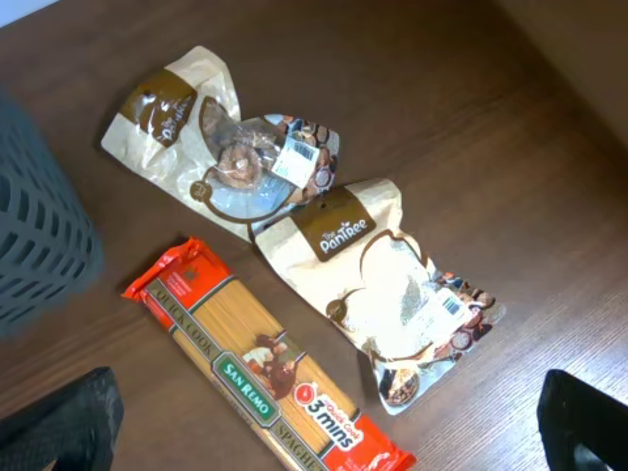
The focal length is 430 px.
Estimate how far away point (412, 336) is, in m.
0.425
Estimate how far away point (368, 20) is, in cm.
54.7
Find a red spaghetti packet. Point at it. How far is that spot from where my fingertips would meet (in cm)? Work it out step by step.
Where the fingertips would meet: pixel (330, 391), depth ≈ 9.5 cm
Red spaghetti packet: pixel (301, 414), depth ≈ 39.1 cm
Forward = object depth − fingertip depth = 39.1 − 9.5 = 29.6 cm
Right of the fingertips ≈ -2.7 cm
Down from the fingertips ≈ 13.0 cm
Straight-line distance = √(forward² + right² + down²) = √(29.6² + (-2.7)² + 13.0²) = 32.4 cm
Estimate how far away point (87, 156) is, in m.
0.483
